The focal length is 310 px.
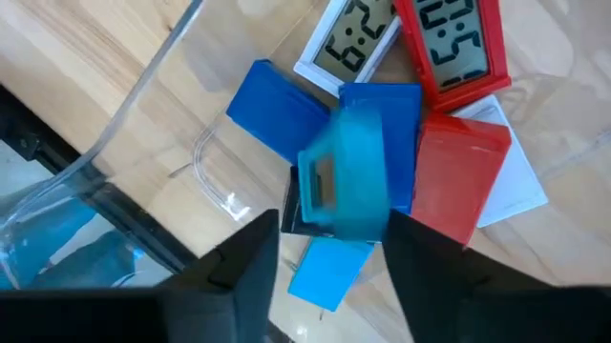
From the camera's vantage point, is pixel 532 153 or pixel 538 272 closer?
pixel 532 153

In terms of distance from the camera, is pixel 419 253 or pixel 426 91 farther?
pixel 426 91

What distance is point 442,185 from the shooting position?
14.2 cm

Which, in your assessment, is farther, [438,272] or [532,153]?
[532,153]

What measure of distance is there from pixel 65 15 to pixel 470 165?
0.798 feet

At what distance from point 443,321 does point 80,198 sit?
0.878 feet

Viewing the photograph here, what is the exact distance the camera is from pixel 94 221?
24.0 cm

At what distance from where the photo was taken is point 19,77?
8.37 inches

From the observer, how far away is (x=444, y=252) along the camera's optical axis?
0.072 metres

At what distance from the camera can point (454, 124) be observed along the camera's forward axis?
13.4 cm

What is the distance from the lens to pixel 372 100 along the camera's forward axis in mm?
133

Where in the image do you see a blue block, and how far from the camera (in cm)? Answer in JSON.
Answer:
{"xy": [272, 108], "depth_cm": 16.2}

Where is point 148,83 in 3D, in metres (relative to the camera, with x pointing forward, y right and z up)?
(0.193, -0.098, 0.054)

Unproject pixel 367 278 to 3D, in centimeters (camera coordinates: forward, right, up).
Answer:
(21.7, 4.4, -7.7)

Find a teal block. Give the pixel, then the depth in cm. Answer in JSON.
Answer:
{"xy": [348, 176], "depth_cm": 10.4}

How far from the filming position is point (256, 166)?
20.0 centimetres

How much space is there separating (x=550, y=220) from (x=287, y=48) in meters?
0.177

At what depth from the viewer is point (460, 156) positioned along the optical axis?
13.5 centimetres

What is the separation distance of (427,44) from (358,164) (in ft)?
0.215
